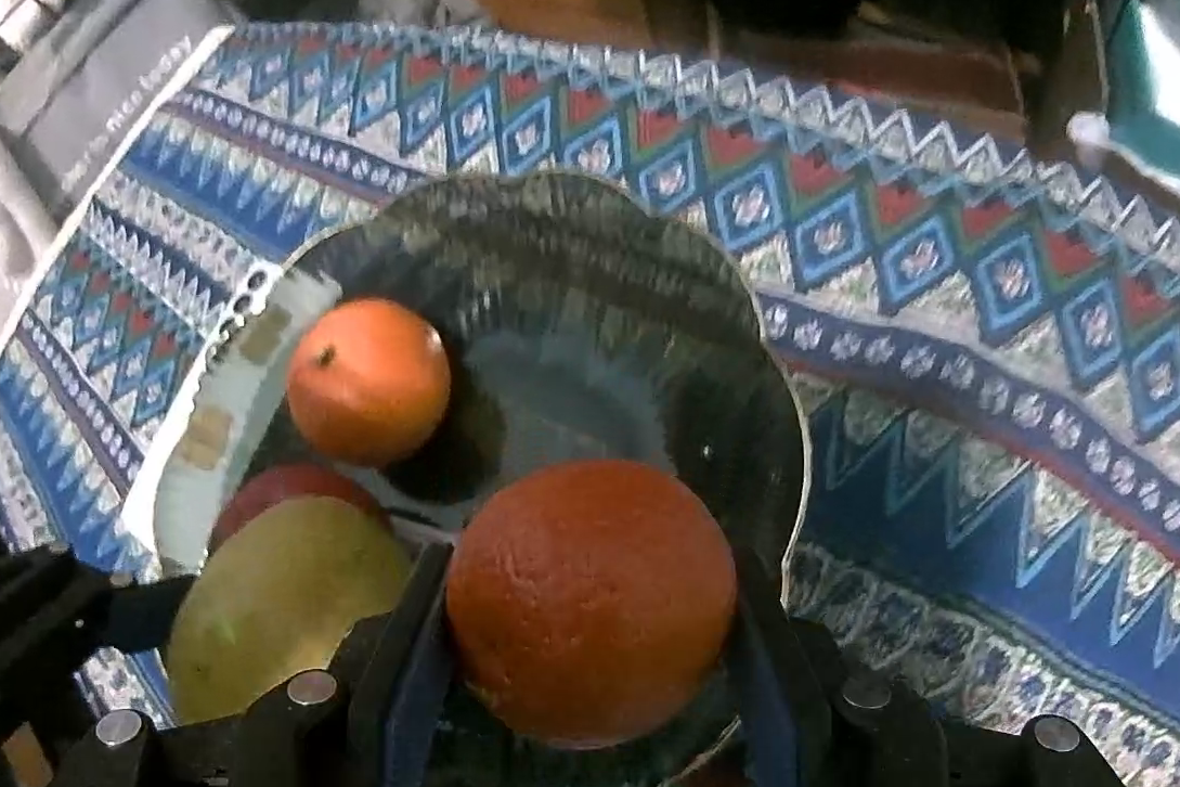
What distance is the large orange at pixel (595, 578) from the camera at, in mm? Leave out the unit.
89
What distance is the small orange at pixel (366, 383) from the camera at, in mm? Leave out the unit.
222
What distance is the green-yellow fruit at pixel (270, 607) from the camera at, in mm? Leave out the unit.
122
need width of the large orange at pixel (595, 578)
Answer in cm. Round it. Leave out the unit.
4
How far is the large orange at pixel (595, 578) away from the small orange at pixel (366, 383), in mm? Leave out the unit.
156
